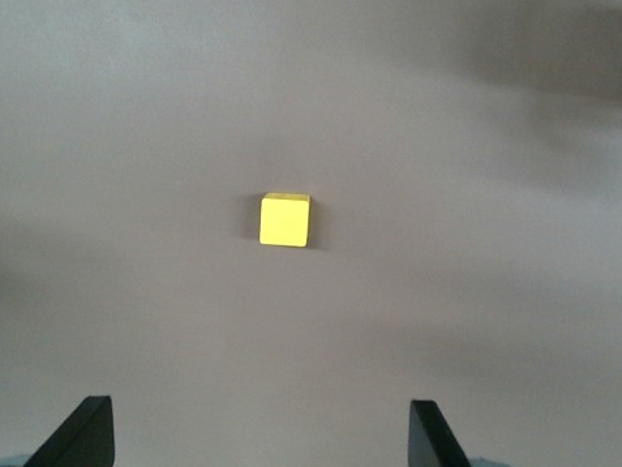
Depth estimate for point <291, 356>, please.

Approximately 617 millimetres

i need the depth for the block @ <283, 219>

Approximately 531 millimetres

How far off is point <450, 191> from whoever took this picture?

Approximately 569 millimetres

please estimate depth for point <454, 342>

Approximately 606 millimetres

